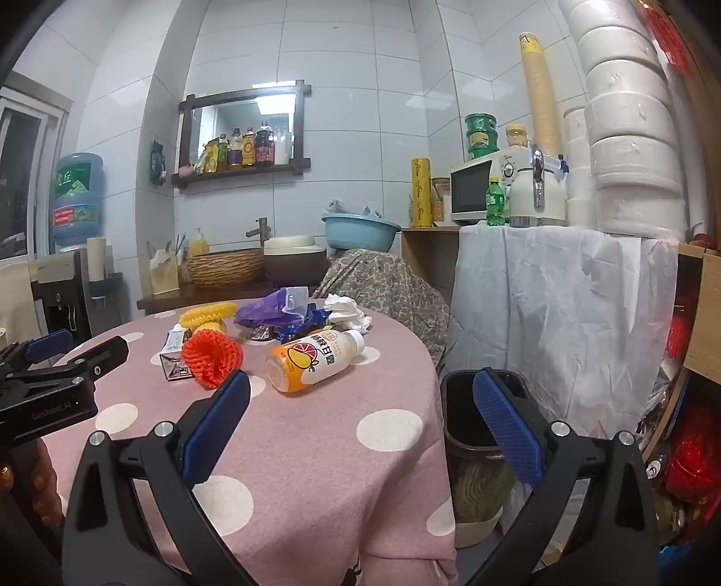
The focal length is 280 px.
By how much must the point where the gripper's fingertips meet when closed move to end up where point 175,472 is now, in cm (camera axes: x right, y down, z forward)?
(-4.8, 0.9, -8.3)

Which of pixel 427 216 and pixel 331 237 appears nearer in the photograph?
pixel 331 237

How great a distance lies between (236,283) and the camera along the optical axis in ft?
3.305

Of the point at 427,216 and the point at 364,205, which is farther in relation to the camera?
the point at 364,205

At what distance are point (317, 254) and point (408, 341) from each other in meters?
0.609

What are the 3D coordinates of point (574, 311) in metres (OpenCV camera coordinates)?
(0.416, 0.039, 0.424)

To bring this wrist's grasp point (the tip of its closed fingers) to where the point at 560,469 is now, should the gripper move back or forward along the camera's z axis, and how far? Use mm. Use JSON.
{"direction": "back", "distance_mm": 84}

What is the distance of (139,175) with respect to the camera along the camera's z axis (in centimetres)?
83.1

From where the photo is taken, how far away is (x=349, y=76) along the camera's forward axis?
125.8 centimetres

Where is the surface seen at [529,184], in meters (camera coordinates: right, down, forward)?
(0.427, -0.273, 0.576)

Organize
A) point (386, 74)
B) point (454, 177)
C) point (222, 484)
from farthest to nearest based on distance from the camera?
1. point (386, 74)
2. point (454, 177)
3. point (222, 484)

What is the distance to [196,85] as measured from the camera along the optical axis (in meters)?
1.074

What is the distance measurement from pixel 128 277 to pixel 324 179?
108.5cm

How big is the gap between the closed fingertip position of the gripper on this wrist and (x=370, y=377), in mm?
246

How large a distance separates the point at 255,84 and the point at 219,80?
242 mm

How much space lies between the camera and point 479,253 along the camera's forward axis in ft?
2.557

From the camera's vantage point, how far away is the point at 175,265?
40.98 inches

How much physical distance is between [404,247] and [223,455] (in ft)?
4.649

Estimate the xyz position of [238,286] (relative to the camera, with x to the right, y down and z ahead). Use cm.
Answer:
(-48.2, -2.1, 101.3)

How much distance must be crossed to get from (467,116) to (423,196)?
45.3cm

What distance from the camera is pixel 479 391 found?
0.101m

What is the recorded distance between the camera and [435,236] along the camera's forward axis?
1472mm

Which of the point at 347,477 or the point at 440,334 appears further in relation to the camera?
the point at 440,334

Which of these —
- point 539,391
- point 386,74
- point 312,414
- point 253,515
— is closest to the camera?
point 253,515

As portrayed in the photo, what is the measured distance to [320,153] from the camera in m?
1.333

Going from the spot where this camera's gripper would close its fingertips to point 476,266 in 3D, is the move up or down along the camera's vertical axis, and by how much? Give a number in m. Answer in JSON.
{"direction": "up", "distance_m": 0.113}

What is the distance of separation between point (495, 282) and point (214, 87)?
1.733m
